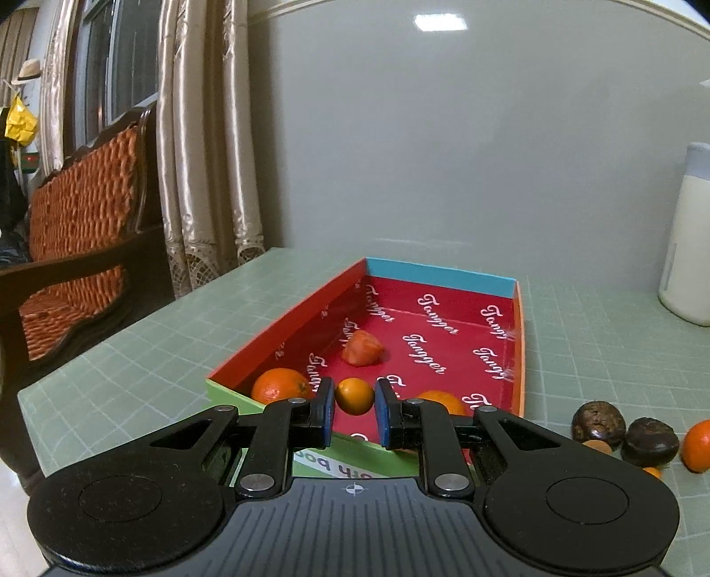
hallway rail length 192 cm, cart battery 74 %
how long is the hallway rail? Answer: The hallway rail is 192 cm long.
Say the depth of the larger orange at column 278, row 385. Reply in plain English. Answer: The larger orange at column 278, row 385 lies at roughly 7.6 in from the camera.
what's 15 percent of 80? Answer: 15 percent of 80 is 12.
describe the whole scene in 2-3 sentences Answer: A black two-jaw gripper is holding a small round orange item near an open red-lined box with fruit inside, set on a pale green table with a line pattern. More round items and a white container sit on the right side of the table. Behind are a plain grey wall, shiny beige curtains and a dark wooden bench with a woven-looking back.
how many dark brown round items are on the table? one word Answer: Two
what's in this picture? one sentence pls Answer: A black gripper holds a small orange ball-shaped item in front of an open box with a red interior on a table.
